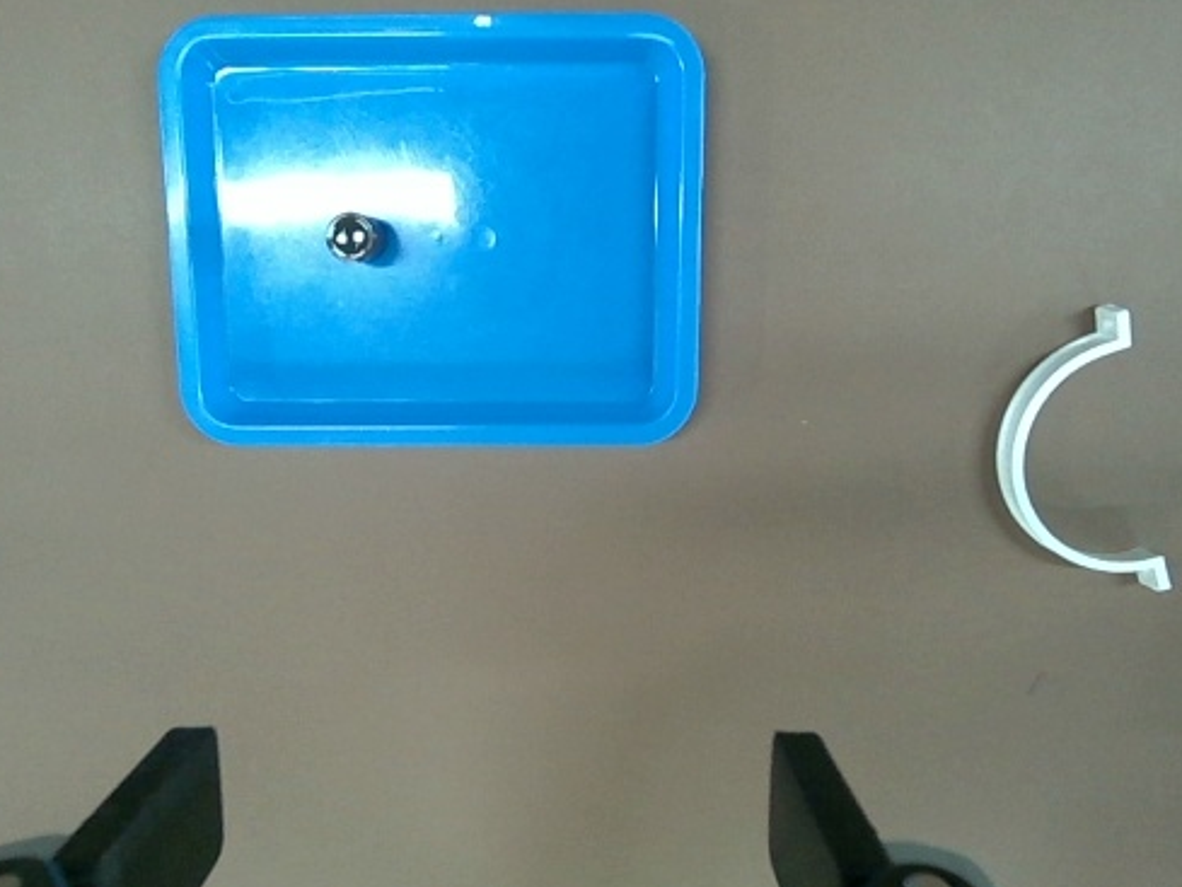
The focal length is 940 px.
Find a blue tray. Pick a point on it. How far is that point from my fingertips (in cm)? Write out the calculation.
Where the fingertips would meet: at (495, 785), depth ≈ 16.4 cm
Blue tray: at (235, 385), depth ≈ 62.6 cm
Ahead = object depth - fingertip depth = 62.6 - 16.4 = 46.2 cm
Right of the fingertips ≈ -20.2 cm
Down from the fingertips ≈ -9.3 cm
Straight-line distance = √(ahead² + right² + down²) = √(46.2² + (-20.2)² + (-9.3)²) = 51.3 cm
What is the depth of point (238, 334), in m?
0.621
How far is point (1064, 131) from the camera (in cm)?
60.2
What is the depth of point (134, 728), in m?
0.675
